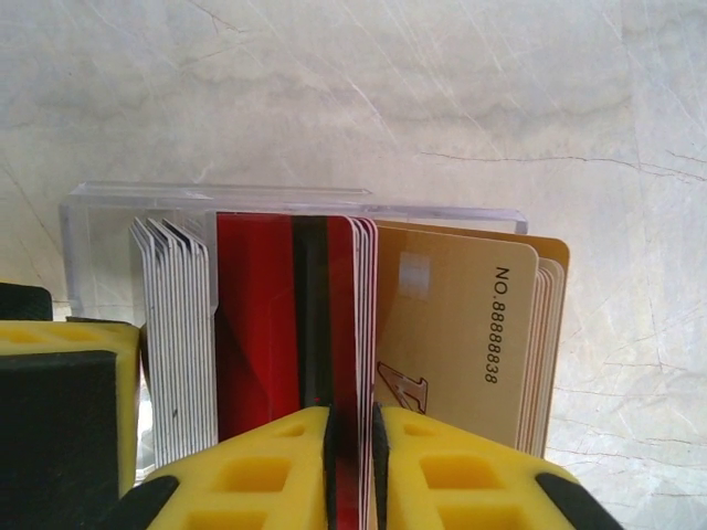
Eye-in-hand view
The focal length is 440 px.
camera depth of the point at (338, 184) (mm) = 147
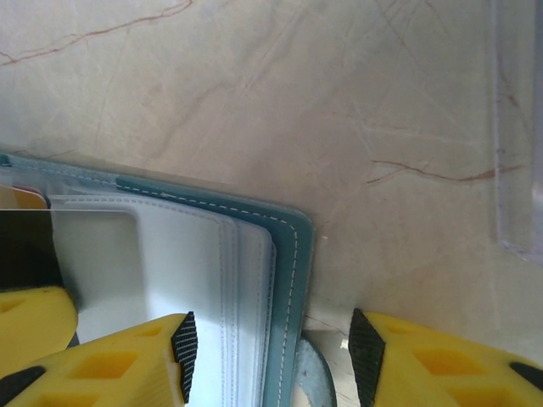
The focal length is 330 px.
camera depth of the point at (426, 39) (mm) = 61
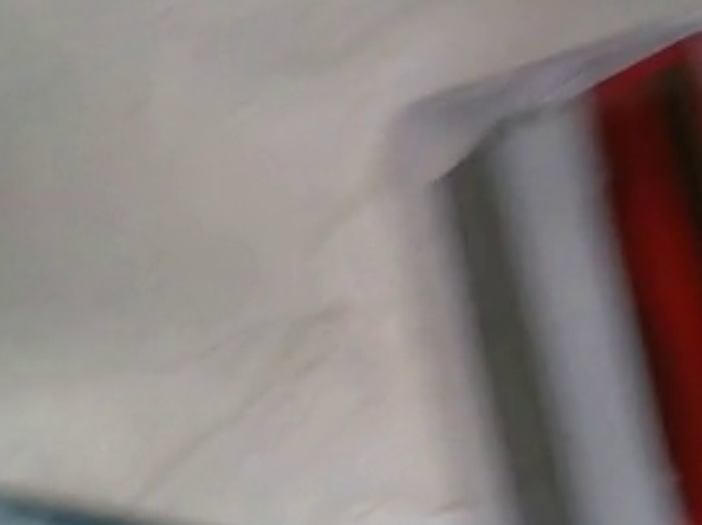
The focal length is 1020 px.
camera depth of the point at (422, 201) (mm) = 244
